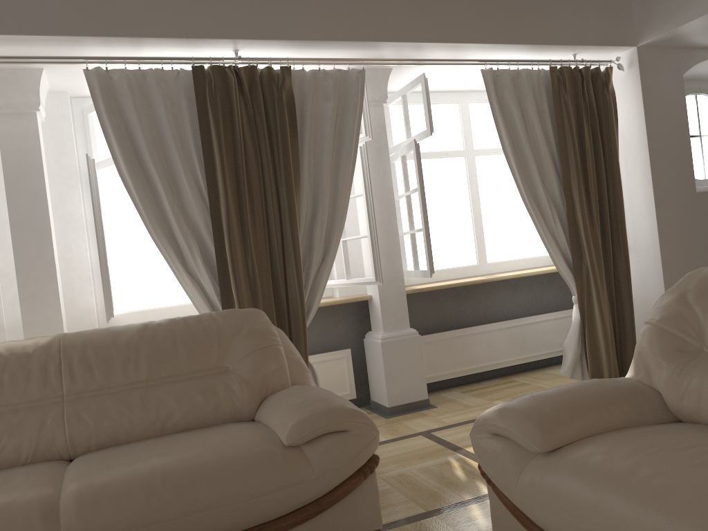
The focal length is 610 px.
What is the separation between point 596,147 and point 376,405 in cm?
236

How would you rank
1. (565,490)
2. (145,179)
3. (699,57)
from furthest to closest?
1. (699,57)
2. (145,179)
3. (565,490)

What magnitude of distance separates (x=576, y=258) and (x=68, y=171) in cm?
335

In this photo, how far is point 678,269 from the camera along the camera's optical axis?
14.3 feet

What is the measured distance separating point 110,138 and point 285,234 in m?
1.04

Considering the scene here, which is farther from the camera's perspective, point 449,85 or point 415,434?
point 449,85

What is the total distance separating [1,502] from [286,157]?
7.13ft

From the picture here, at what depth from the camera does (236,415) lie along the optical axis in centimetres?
253

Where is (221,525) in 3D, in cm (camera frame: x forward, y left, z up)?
(197, 42, -83)

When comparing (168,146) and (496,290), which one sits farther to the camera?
(496,290)

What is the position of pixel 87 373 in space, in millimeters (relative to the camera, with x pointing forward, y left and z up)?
(2421, 1052, -427)

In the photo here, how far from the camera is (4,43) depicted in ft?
9.73

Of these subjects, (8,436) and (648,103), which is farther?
(648,103)

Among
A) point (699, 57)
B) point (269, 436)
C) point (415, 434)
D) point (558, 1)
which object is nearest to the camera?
point (269, 436)

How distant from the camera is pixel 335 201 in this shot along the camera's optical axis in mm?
3661

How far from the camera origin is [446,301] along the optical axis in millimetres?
4701

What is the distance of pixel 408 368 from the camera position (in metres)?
4.11

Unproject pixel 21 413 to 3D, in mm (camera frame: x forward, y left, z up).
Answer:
(2288, 1242, -553)

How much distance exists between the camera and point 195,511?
194cm

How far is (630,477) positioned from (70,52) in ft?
10.4

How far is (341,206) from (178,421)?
5.46 feet

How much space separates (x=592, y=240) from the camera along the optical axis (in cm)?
418

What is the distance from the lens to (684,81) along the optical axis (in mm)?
4784
